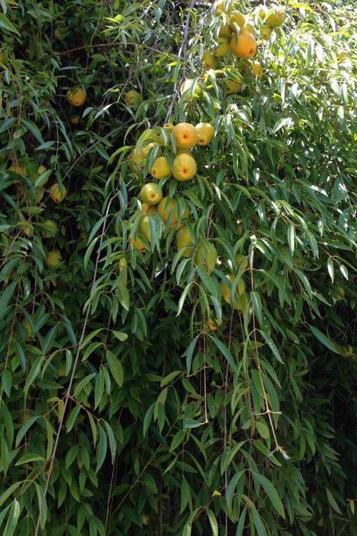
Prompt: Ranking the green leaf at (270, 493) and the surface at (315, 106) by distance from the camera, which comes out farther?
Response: The surface at (315, 106)

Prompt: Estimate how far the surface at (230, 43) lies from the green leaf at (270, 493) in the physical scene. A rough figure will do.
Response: 1.0 m

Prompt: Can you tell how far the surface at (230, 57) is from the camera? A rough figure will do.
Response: 2.0 m

